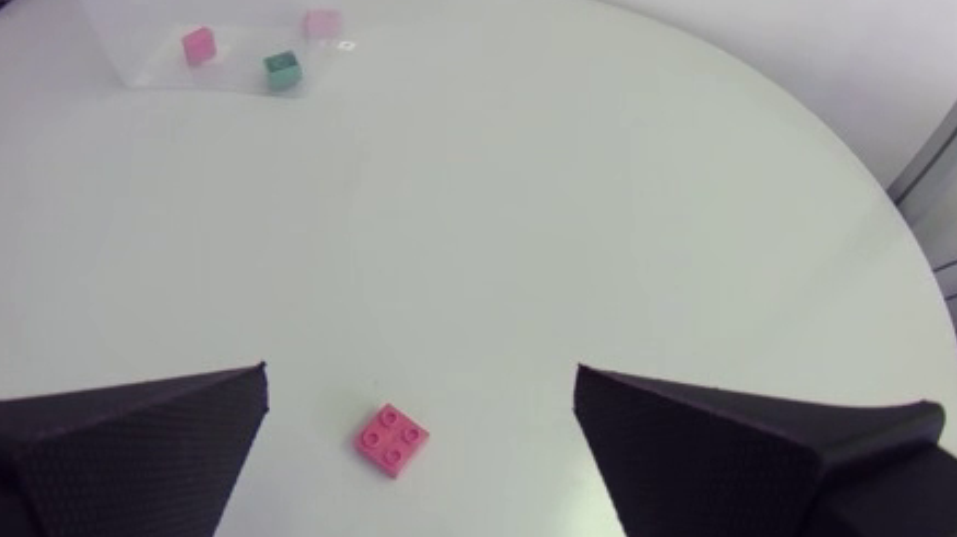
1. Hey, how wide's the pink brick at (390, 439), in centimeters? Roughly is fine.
3 cm
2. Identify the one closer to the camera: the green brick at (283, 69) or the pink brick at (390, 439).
The pink brick
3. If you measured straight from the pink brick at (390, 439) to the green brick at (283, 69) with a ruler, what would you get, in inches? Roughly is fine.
14 in
